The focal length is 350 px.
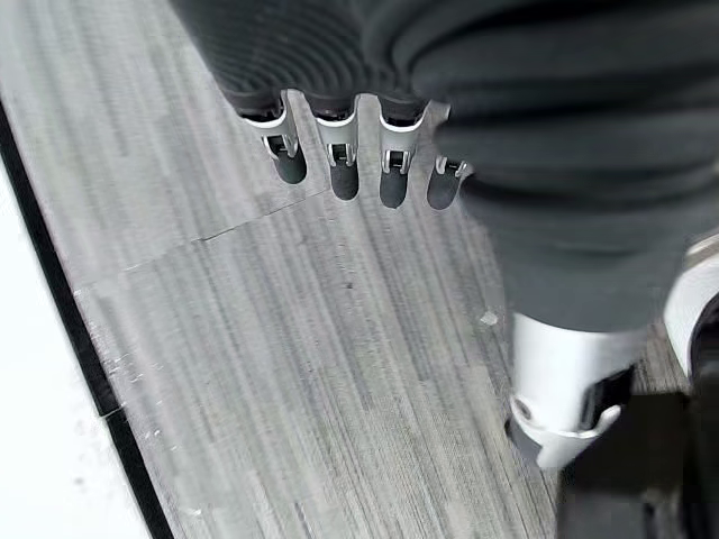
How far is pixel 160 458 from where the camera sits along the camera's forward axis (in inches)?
30.70

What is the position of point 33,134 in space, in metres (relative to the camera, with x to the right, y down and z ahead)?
(-0.724, -0.336, 0.755)

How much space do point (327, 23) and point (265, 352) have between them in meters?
0.71

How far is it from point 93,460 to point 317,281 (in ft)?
2.00

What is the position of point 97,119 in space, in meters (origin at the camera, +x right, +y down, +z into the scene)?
(-0.560, -0.352, 0.728)

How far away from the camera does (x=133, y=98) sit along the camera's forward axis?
0.71 metres

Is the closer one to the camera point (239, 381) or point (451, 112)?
point (451, 112)

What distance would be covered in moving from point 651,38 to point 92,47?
100.7 cm

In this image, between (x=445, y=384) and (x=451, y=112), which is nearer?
(x=451, y=112)

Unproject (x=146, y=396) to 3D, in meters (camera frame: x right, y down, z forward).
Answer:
(-0.484, 0.236, 0.771)

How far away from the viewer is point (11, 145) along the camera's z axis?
30.05 inches

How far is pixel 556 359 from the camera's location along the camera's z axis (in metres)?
0.08

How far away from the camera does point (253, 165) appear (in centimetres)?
68.4

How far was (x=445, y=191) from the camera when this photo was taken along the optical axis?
15.1 centimetres

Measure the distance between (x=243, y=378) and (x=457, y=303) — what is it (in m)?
0.46

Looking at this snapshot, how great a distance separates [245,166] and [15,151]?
0.55 metres

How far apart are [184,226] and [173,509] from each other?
62.8cm

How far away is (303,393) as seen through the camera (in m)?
0.71

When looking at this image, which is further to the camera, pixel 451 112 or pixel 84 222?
pixel 84 222

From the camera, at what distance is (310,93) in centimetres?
8.6

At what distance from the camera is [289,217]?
683mm
